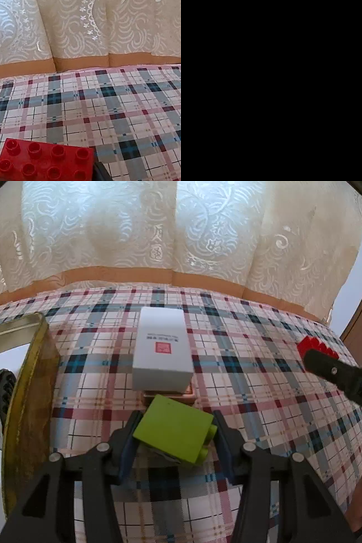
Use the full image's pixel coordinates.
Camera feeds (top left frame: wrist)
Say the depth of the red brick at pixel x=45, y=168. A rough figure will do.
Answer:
The red brick at pixel x=45, y=168 has a depth from the camera of 10 centimetres.
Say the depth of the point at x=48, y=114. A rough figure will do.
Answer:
The point at x=48, y=114 has a depth from the camera of 23 centimetres.
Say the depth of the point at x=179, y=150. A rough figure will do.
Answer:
The point at x=179, y=150 has a depth from the camera of 19 centimetres.
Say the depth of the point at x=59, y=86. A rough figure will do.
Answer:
The point at x=59, y=86 has a depth from the camera of 29 centimetres.
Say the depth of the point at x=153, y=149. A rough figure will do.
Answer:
The point at x=153, y=149 has a depth from the camera of 19 centimetres.
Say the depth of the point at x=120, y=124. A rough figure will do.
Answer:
The point at x=120, y=124 has a depth from the camera of 22 centimetres.
